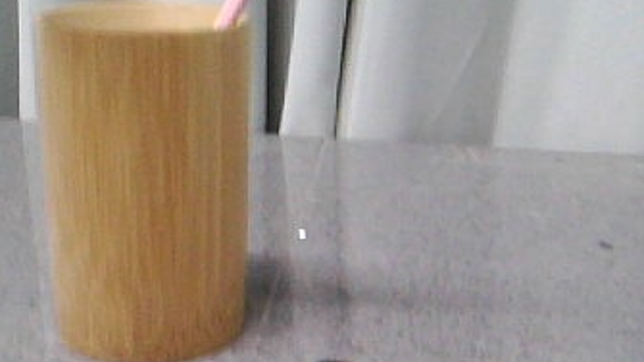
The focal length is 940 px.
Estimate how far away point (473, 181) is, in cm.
61.3
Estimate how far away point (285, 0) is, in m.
0.699
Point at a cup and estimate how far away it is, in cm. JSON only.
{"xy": [145, 87], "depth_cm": 33.4}
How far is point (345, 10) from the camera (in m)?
0.687
